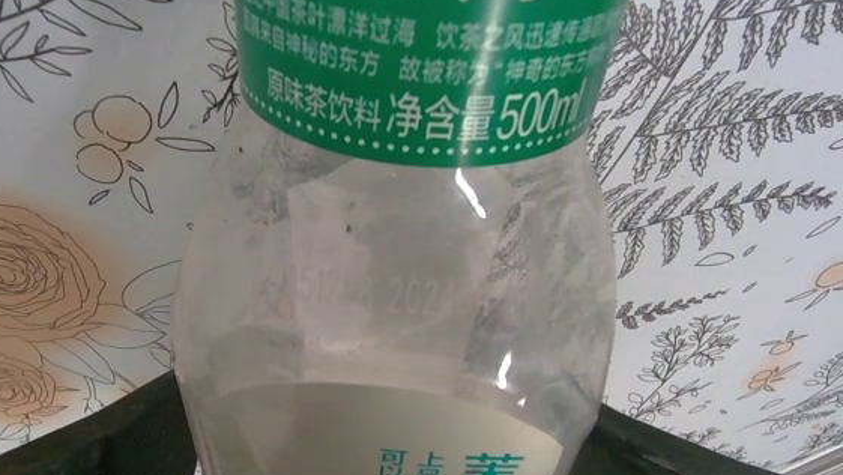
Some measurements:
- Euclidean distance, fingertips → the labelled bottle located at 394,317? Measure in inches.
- 3.5 inches.
